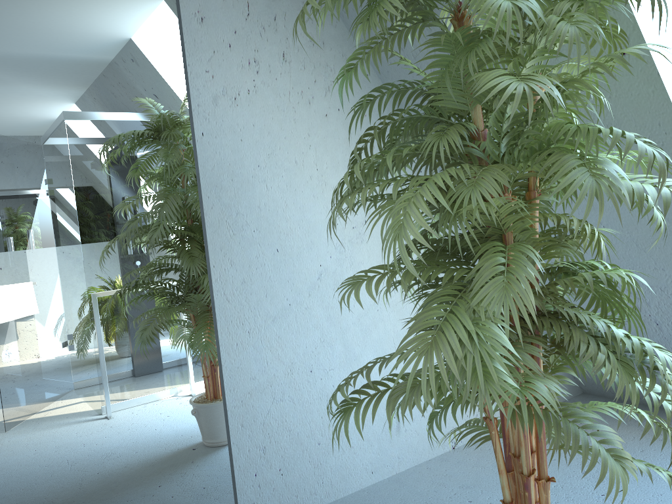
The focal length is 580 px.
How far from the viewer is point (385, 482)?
8.43ft

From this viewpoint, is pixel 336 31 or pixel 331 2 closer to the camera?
pixel 331 2

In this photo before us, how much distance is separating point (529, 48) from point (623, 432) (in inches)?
88.7

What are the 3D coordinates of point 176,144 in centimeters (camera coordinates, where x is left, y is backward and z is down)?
(58, -211, -39)

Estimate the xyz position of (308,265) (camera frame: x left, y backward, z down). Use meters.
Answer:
(0.11, -2.40, 0.06)

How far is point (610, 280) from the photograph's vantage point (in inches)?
57.2

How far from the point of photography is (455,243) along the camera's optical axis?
161 cm

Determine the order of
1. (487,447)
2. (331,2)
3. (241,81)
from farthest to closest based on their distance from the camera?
(487,447), (241,81), (331,2)

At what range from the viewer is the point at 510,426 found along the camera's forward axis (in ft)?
5.02

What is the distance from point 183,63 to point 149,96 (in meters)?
0.19

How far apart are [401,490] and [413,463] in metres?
0.24

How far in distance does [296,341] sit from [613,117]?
1.45 m

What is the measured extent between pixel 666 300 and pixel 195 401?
79.0 inches

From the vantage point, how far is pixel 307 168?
7.89 ft

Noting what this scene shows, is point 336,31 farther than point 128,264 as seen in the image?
Yes

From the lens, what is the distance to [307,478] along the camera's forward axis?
238 centimetres

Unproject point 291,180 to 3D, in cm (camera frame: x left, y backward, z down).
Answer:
(18, -236, -29)

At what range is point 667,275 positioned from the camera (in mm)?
2411

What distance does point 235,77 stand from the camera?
2229 millimetres

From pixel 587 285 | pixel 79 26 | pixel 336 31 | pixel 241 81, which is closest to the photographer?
pixel 587 285

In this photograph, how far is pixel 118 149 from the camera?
1.99 metres

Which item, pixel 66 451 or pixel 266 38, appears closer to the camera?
pixel 66 451

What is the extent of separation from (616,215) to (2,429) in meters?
2.33
